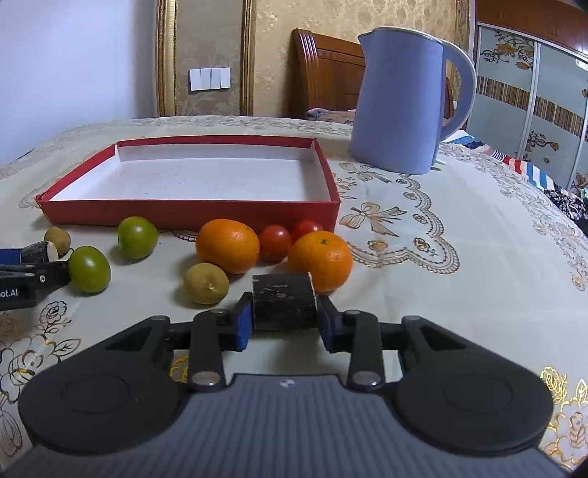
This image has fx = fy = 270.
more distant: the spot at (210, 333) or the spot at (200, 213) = spot at (200, 213)
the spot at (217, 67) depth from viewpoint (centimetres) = 94.2
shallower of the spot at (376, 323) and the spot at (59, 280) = spot at (376, 323)
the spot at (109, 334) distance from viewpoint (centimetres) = 13.8
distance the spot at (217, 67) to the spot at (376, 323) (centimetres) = 114.8
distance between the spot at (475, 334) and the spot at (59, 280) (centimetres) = 31.1
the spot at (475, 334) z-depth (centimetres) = 14.9
